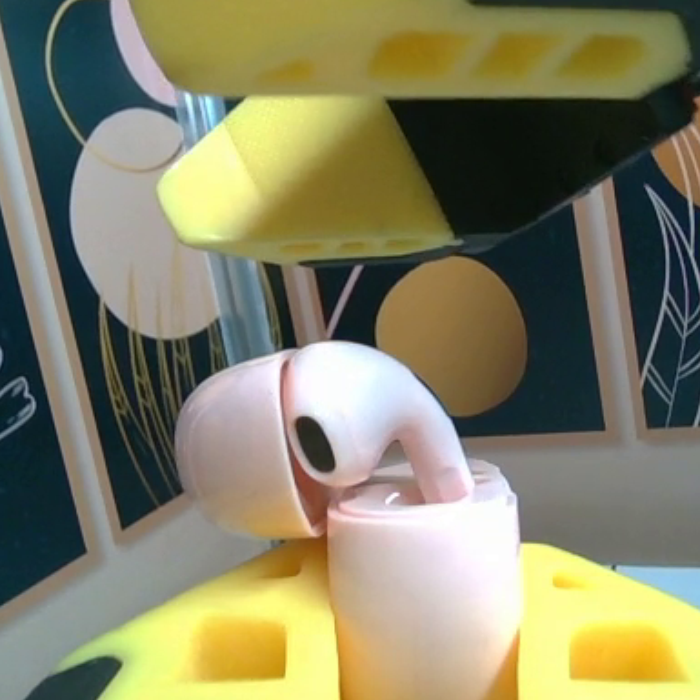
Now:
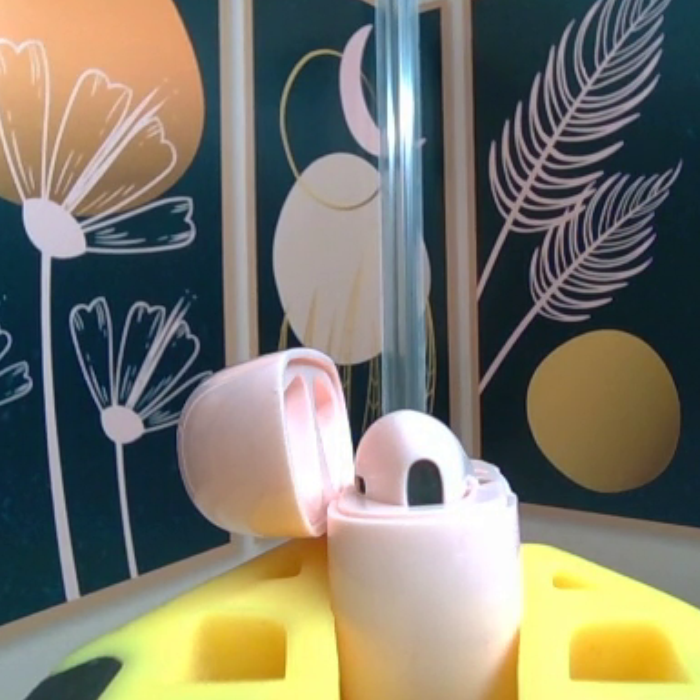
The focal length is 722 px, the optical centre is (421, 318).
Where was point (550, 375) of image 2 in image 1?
[395, 310]
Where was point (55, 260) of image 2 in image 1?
out of view
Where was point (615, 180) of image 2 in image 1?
hidden
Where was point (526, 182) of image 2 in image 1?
hidden
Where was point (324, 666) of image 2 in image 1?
on the gripper
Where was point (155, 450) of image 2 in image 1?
out of view
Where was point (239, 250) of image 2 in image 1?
[28, 236]
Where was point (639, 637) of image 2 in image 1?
on the gripper
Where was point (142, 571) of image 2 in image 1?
out of view
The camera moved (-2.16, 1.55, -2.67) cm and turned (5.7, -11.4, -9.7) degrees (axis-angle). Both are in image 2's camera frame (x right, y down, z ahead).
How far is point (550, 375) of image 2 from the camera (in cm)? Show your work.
Same point in image 1: (395, 310)
Lens distortion: small
Corrected for the turn = (395, 310) rotated by (-5.7, 11.4, 9.7) degrees = (535, 390)
Disparity in x = 535 - 550 = -15 px
Pixels from centre = 535 - 421 = 114 px
Depth = (focal length · move right - pixels from centre · move ahead) / disparity = (722 · (-2.16) - 114 · (-2.67)) / (-15) = (-1559.52 - (-304.38)) / (-15) = -1255.14 / (-15) = 83.7 cm
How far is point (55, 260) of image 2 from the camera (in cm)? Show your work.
Same point in image 1: out of view, so can't triangulate
Depth by eye ≈ 56.4 cm
